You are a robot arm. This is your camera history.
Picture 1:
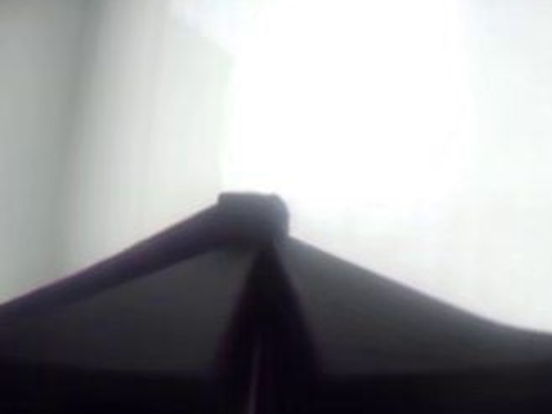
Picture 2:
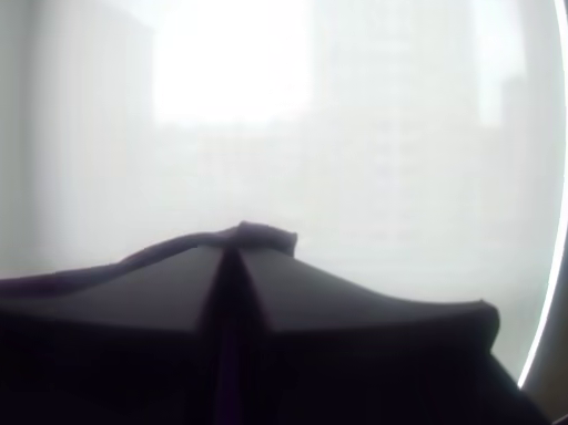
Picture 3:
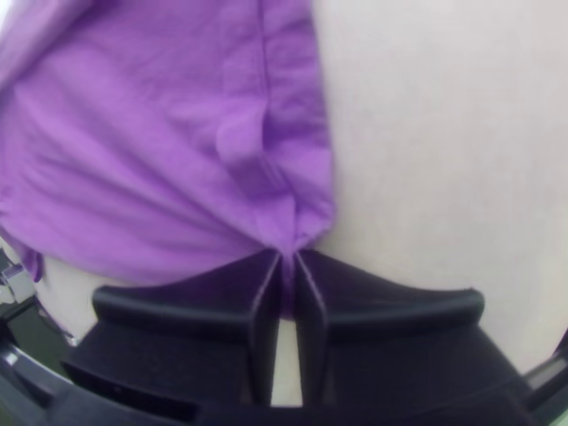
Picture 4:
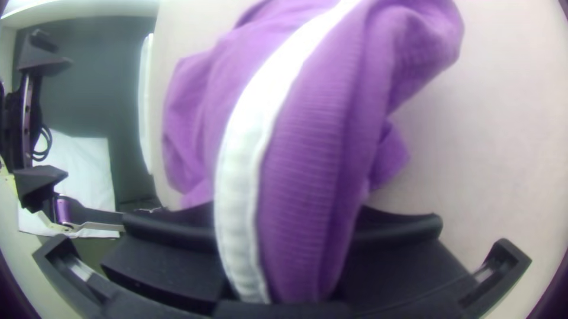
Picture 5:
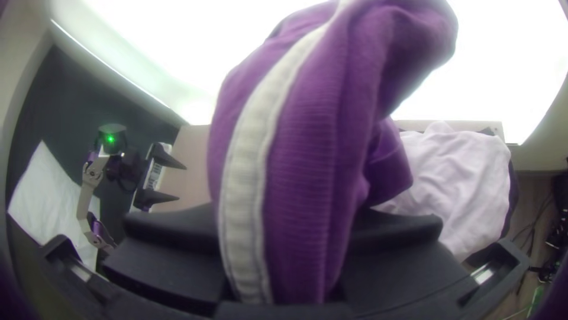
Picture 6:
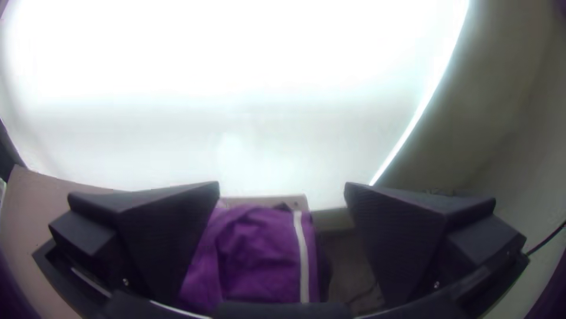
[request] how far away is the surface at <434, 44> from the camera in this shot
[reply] 297 mm
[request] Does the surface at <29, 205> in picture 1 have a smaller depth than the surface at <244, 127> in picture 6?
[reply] no
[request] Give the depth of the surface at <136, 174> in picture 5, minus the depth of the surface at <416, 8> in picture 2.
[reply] -326 mm
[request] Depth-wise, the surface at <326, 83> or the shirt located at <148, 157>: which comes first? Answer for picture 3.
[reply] the surface at <326, 83>
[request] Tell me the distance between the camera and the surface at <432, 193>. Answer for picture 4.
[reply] 76 mm
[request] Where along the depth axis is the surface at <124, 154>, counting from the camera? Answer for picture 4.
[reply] 1040 mm
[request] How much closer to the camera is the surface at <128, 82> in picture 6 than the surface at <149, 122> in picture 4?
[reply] 301 mm
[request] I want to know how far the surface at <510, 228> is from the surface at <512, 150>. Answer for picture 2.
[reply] 175 mm
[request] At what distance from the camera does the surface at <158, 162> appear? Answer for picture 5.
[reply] 416 mm
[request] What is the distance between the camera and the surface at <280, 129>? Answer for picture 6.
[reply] 419 mm
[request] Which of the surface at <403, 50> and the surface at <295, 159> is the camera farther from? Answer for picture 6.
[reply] the surface at <295, 159>
